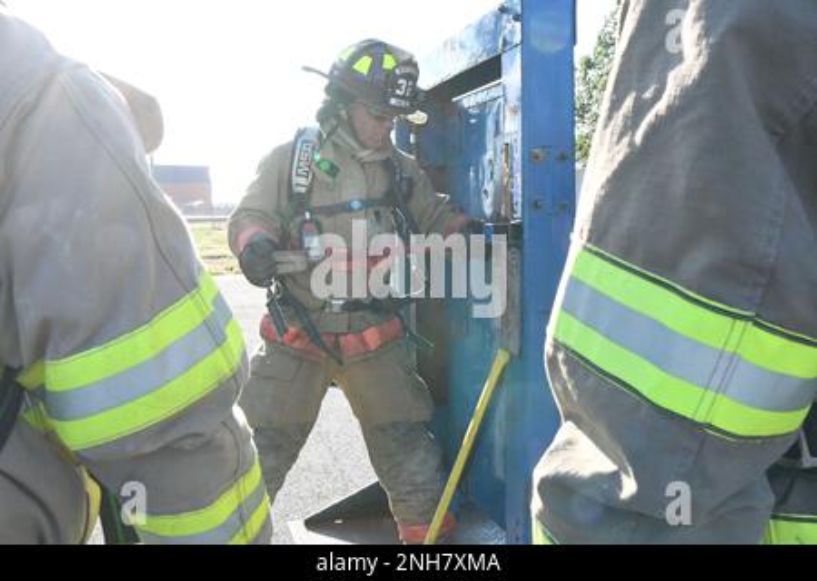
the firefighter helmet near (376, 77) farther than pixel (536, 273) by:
62 cm
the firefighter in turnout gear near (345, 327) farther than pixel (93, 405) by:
184 cm
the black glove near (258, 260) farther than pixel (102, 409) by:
172 cm
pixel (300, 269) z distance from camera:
407 cm
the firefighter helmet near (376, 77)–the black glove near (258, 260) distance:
70 cm
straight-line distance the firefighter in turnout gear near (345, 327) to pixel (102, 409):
187 cm
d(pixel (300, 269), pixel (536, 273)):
95 cm
